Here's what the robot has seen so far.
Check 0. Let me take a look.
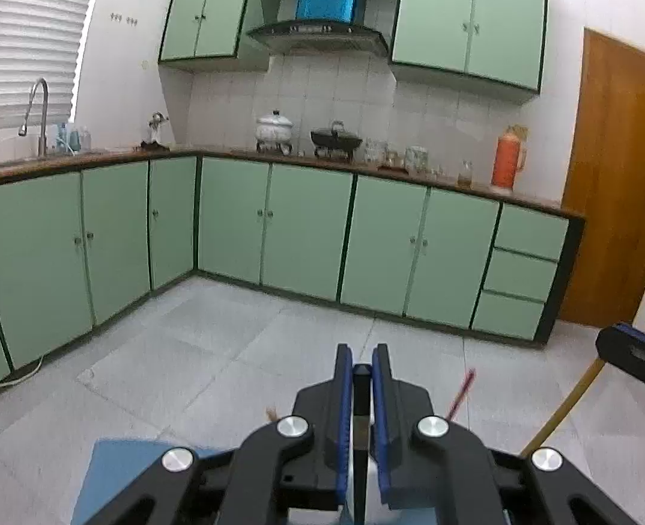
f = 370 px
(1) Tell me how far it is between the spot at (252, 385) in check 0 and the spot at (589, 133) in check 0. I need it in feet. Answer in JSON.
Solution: {"value_ft": 7.8}
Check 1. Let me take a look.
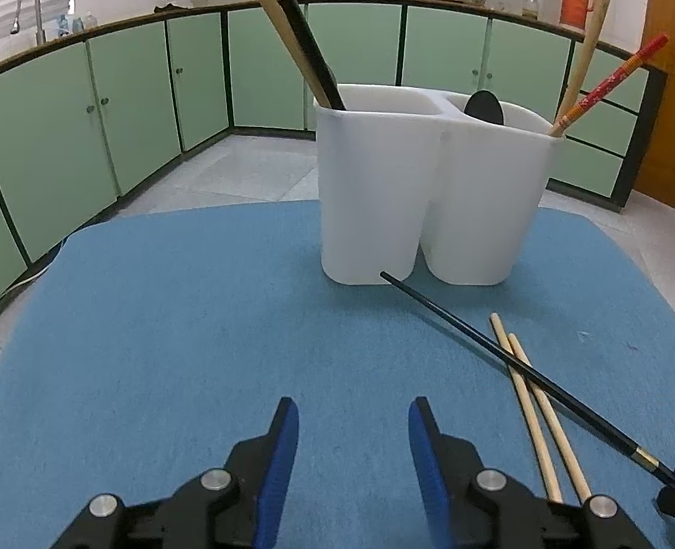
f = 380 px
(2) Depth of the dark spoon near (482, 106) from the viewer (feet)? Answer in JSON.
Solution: {"value_ft": 0.8}
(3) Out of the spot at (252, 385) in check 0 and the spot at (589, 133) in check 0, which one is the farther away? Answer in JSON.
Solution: {"value": "spot at (589, 133) in check 0"}
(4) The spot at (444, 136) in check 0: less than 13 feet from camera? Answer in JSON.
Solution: {"value": true}
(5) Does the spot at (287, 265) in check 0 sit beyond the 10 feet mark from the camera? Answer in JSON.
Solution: {"value": false}
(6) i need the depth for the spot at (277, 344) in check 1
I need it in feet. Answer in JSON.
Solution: {"value_ft": 0.7}
